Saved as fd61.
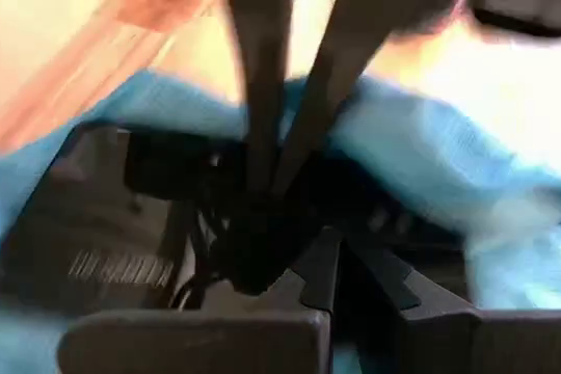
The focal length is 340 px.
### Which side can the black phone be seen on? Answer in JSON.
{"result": "left"}

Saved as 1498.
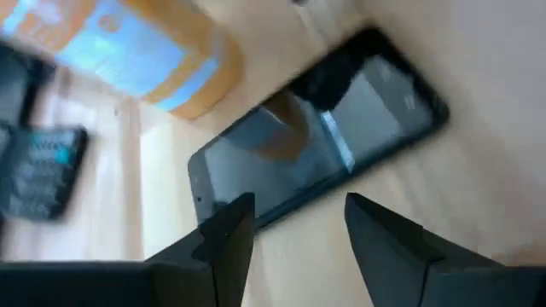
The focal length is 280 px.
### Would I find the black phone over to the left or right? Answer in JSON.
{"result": "right"}

